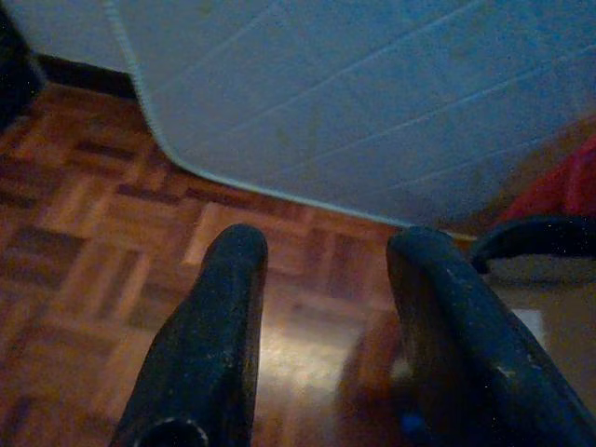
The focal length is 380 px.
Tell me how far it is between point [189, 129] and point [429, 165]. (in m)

0.37 meters

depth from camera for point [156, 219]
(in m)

0.66 meters

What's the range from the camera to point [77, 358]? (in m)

0.54 meters

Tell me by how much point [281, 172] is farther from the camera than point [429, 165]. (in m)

0.09 meters

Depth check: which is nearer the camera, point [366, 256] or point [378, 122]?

Point [378, 122]

